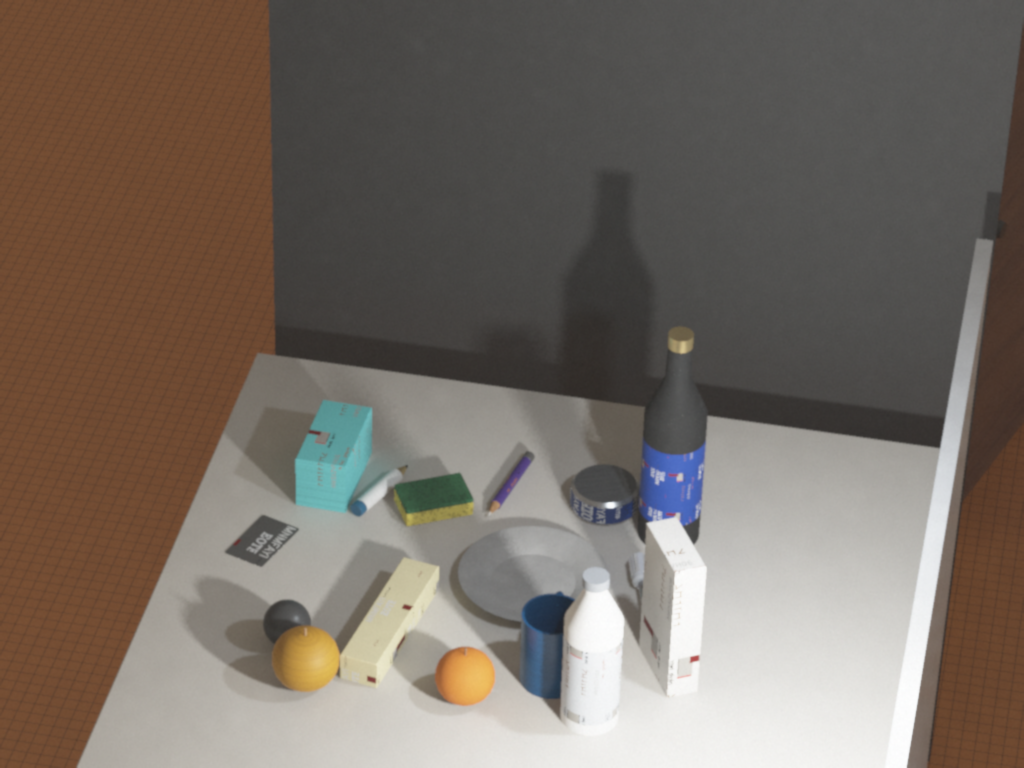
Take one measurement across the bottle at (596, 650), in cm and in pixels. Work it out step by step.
True size ≈ 6.5 cm
Edge pixels: (563, 649), (621, 652)
Size in pixels = √((621 − 563)² + (652 − 649)²) = 58 px
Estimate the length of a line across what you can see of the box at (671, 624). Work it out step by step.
True size ≈ 21.1 cm
Edge pixels: (667, 697), (677, 519)
Size in pixels = √((677 − 667)² + (697 − 519)²) = 178 px
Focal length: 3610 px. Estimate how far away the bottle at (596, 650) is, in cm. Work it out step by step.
Distance = focal length × true size ÷ size in pixels = 3610 × 6.5 ÷ 58 = 404.6 cm
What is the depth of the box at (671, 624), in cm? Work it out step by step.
Distance = focal length × true size ÷ size in pixels = 3610 × 21.1 ÷ 178 = 427.9 cm
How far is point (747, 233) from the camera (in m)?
4.593
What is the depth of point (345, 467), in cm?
439.4
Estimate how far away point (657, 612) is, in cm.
415.6
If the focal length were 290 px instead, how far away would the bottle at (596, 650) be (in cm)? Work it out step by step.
Distance = focal length × true size ÷ size in pixels = 290 × 6.5 ÷ 58 = 32.5 cm
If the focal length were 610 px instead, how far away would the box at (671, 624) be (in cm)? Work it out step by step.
Distance = focal length × true size ÷ size in pixels = 610 × 21.1 ÷ 178 = 72.3 cm
